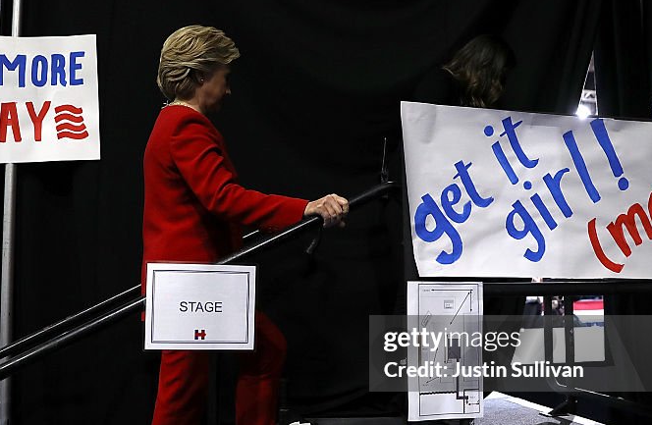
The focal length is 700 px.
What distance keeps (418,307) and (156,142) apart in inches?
35.6

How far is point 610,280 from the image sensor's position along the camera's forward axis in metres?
1.94

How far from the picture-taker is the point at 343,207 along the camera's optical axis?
2.02m

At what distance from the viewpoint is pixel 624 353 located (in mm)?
2936

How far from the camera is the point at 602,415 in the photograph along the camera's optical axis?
3167mm

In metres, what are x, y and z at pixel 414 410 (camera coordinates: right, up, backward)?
(0.20, -0.45, -1.59)

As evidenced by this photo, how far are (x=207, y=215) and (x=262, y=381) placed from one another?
593mm

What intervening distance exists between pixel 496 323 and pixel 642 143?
1.07m

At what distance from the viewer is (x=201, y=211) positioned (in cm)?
202

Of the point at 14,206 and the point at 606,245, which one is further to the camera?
the point at 14,206

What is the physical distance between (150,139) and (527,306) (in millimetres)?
11068

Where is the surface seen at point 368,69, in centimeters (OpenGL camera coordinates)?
(18, 60, -303)

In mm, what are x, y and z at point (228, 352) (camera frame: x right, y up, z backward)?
(-393, -565, -2793)

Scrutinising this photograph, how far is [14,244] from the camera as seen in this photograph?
2.61 metres

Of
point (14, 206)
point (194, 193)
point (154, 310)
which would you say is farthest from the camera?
point (14, 206)

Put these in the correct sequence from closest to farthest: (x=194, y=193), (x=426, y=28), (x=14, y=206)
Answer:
1. (x=194, y=193)
2. (x=14, y=206)
3. (x=426, y=28)

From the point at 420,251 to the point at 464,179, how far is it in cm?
23

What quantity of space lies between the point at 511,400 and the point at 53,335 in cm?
200

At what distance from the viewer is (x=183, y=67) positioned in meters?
2.07

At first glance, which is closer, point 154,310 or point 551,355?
point 154,310

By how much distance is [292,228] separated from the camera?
2020 mm

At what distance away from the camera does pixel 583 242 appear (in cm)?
190

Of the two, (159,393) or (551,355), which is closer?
(159,393)
